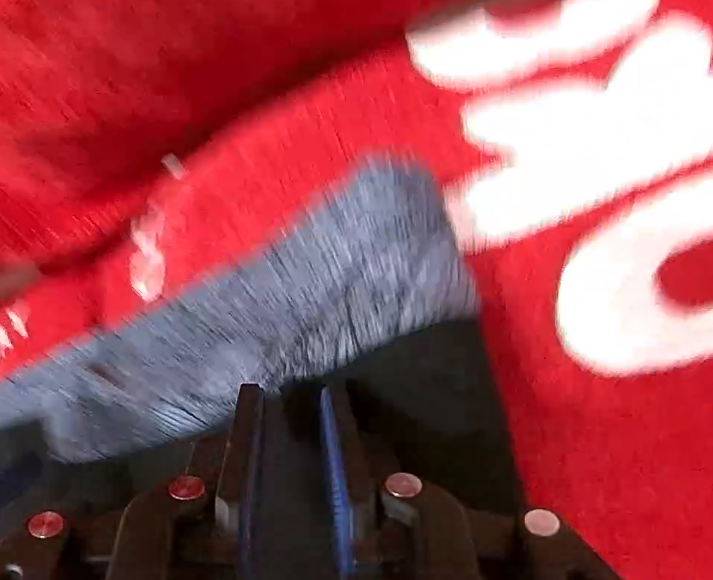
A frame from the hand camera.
In this image, is point (504, 10) over 8cm away from the camera? -> yes
In this image, is point (622, 251) over 8cm away from the camera? -> yes
In this image, is point (352, 209) over 6cm away from the camera? -> yes
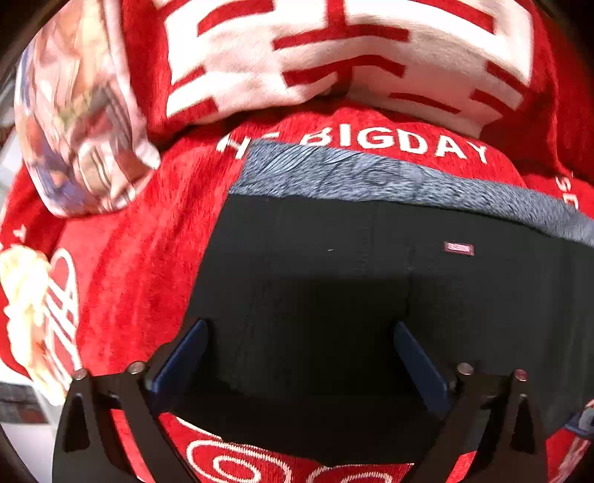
In this image, is point (133, 251) over 27cm away from the camera? -> no
In this image, is point (227, 422) over 20cm away from the camera? -> no
In this image, is point (404, 277) over 15cm away from the camera? -> no
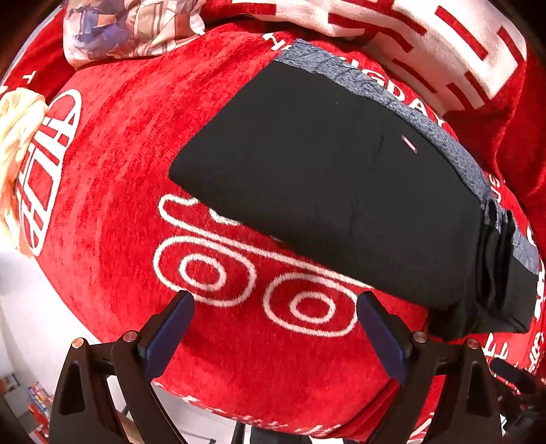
In this image, is point (340, 182) over 6cm away from the camera? -> yes
In this image, is point (153, 234) over 19cm away from the camera? -> no
In this image, is point (255, 341) over 6cm away from the camera? -> yes
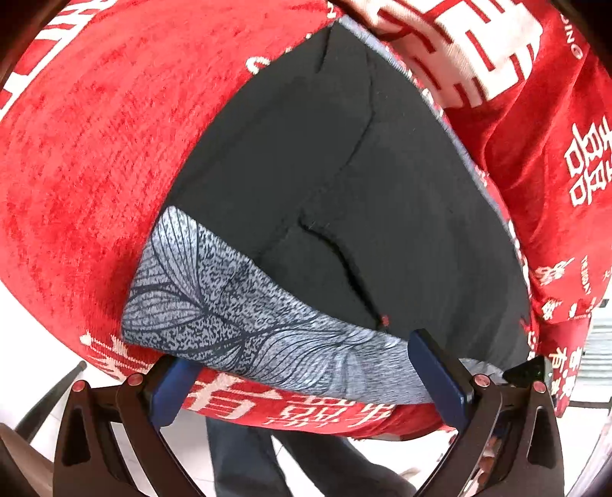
In this image, is point (124, 252) over 4.1cm away from the camera? -> yes
In this image, is point (150, 271) over 4cm away from the camera? -> yes
In this image, is point (173, 296) over 5cm away from the camera? -> yes
